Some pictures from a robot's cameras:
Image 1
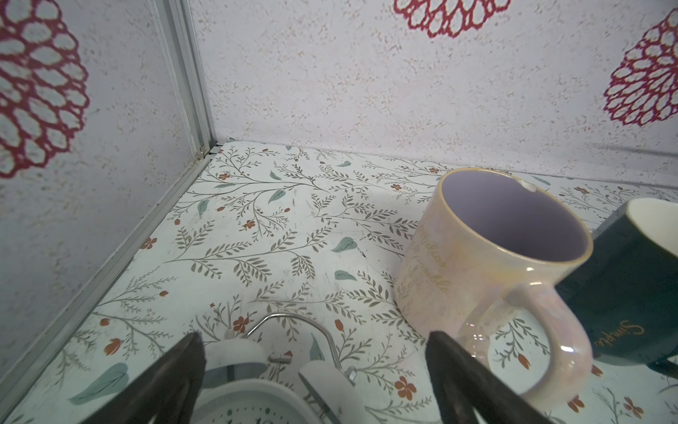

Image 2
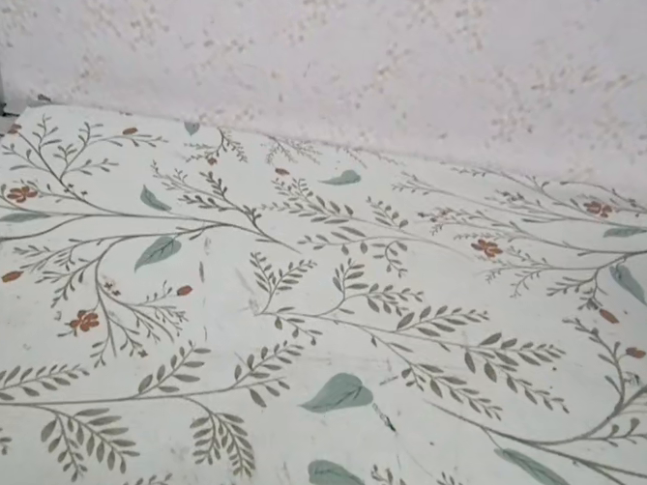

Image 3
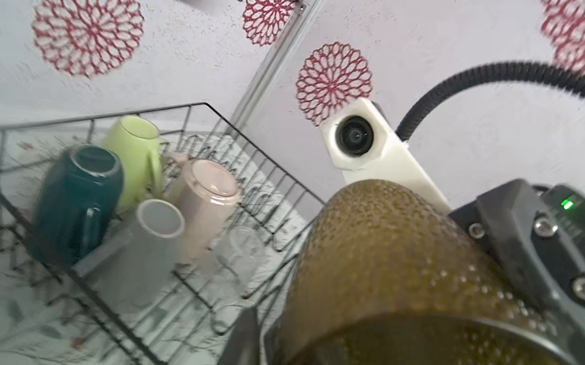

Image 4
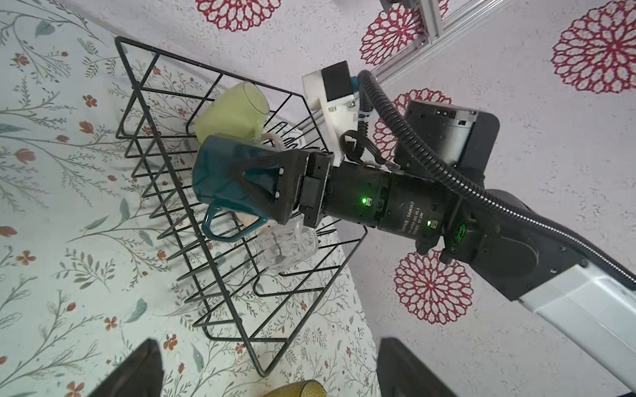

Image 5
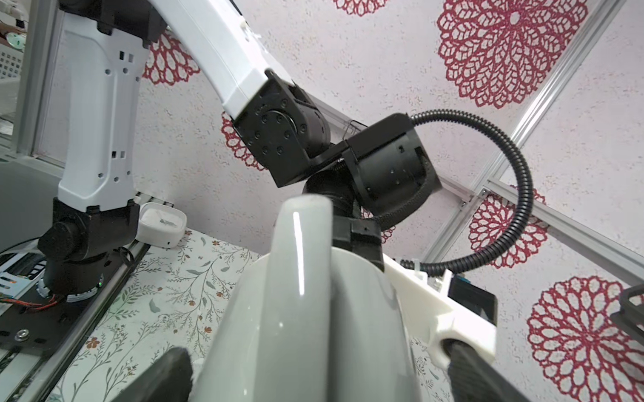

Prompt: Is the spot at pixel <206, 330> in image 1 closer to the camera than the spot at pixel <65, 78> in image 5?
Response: Yes.

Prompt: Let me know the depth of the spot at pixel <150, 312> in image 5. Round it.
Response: Approx. 17 inches.

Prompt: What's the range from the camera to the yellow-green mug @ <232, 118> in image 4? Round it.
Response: Approx. 15 inches.

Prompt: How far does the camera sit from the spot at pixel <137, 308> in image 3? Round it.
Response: Approx. 16 inches.

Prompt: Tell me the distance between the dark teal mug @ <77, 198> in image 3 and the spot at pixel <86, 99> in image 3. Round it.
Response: Approx. 14 inches.

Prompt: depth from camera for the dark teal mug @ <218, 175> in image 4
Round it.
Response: Approx. 11 inches.

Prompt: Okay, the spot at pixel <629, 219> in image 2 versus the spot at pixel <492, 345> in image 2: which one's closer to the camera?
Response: The spot at pixel <492, 345> in image 2.

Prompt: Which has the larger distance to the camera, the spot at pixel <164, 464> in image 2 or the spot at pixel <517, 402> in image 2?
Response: The spot at pixel <517, 402> in image 2.

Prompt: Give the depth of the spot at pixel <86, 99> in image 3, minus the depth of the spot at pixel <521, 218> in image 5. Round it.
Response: 15 inches.

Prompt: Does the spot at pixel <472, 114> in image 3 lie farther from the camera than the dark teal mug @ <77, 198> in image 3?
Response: Yes.

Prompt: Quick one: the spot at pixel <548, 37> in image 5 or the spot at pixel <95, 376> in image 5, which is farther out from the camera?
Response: The spot at pixel <548, 37> in image 5.

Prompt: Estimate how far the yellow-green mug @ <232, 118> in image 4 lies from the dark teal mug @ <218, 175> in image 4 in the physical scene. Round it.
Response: Approx. 6 inches.

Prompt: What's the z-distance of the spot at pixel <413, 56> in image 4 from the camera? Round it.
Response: Approx. 30 inches.

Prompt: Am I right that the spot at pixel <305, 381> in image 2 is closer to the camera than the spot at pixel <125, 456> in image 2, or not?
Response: No.

